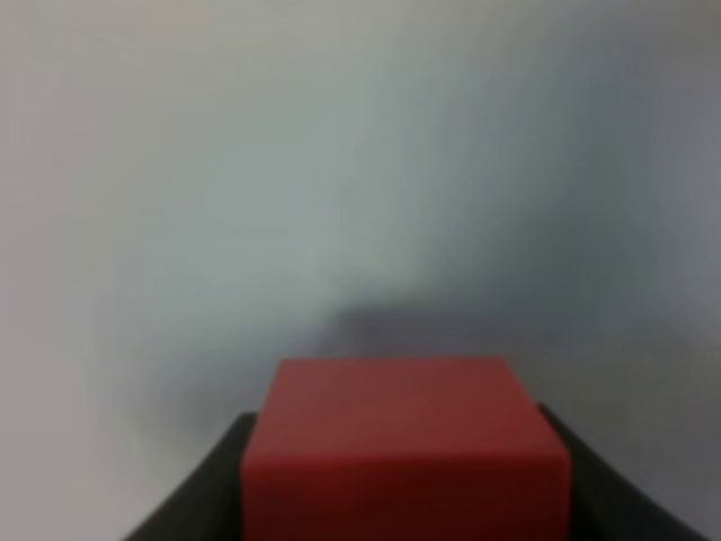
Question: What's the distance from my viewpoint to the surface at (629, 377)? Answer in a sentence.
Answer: That's 6.4 inches.

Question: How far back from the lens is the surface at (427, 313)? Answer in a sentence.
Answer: That's 6.5 inches.

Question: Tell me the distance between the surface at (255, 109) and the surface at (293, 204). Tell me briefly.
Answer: Straight line: 1.0 inches.

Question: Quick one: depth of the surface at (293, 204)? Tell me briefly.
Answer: Estimated at 6.6 inches.

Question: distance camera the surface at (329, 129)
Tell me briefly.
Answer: Approximately 6.5 inches.

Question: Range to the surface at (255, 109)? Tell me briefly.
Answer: About 6.5 inches from the camera.

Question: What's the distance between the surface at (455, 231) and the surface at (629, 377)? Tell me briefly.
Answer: About 2.1 inches apart.

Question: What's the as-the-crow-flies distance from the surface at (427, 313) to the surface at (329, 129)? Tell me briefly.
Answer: roughly 2.0 inches

